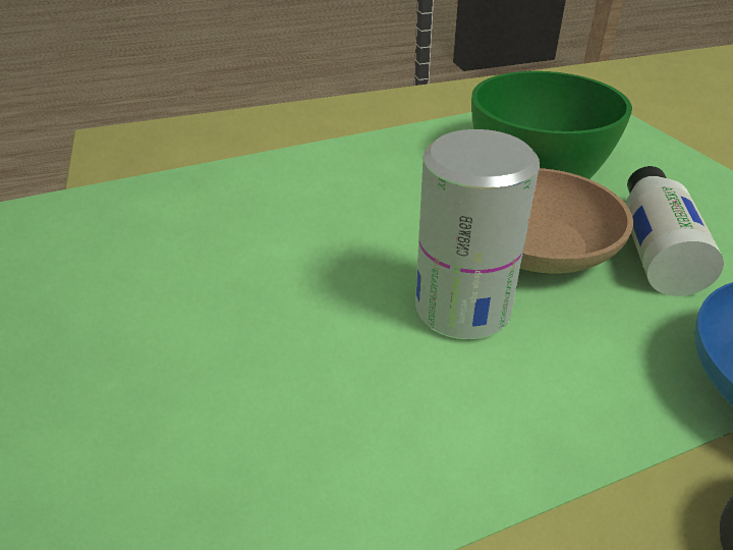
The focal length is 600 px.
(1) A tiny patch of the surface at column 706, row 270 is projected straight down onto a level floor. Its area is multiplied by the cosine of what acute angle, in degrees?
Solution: 90
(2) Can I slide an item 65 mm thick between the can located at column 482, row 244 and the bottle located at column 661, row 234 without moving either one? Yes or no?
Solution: Yes.
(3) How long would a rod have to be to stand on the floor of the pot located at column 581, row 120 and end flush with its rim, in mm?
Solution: 61
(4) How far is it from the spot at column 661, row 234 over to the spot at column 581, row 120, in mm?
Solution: 215
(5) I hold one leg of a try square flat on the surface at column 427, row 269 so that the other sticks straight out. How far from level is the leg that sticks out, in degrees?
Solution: 0
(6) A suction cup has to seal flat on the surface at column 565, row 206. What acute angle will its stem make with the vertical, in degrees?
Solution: 41
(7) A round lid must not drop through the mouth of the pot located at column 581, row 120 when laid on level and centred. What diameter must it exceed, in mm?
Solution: 131
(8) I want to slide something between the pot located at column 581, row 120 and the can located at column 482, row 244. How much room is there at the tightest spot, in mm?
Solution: 129
